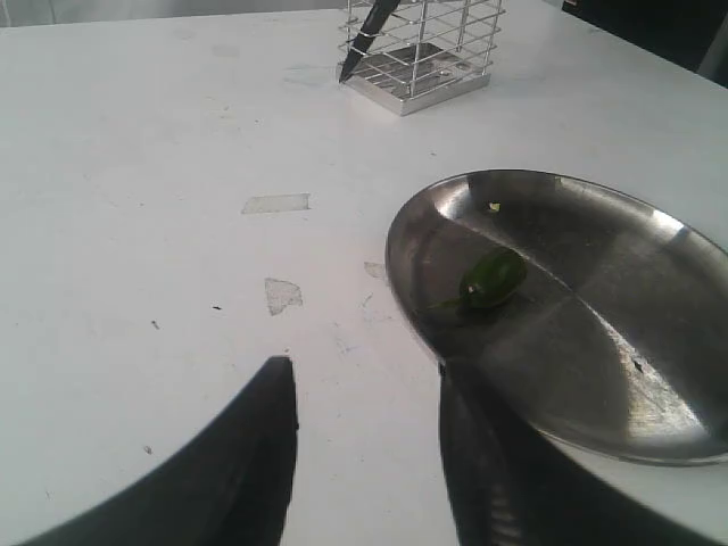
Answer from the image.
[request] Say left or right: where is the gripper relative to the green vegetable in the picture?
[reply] left
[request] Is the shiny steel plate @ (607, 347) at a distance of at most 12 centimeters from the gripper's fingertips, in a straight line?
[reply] no
